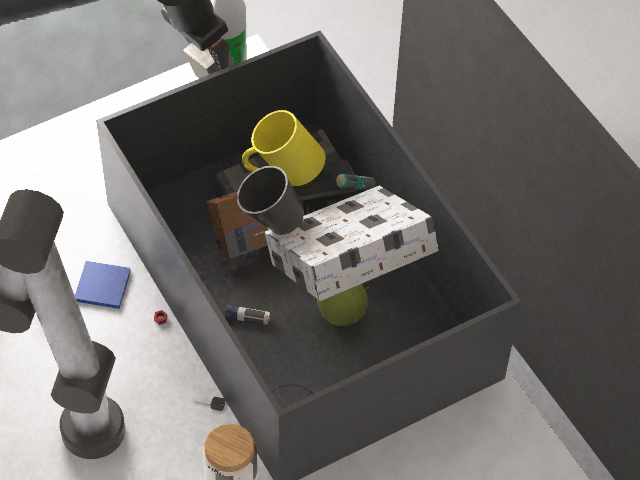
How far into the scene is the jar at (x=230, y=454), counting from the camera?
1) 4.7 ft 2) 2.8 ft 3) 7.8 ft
3
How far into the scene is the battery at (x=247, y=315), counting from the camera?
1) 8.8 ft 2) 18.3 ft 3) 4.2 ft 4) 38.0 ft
1
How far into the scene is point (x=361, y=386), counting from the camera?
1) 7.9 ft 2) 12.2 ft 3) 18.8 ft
1
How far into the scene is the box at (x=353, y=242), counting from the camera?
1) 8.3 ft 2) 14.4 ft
1
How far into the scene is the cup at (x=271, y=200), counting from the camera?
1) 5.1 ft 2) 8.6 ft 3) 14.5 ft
2
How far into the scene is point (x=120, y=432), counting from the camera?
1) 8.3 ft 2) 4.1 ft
1
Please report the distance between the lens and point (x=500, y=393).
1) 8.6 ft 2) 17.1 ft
1
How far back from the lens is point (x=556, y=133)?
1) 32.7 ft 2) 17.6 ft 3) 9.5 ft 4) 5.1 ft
3
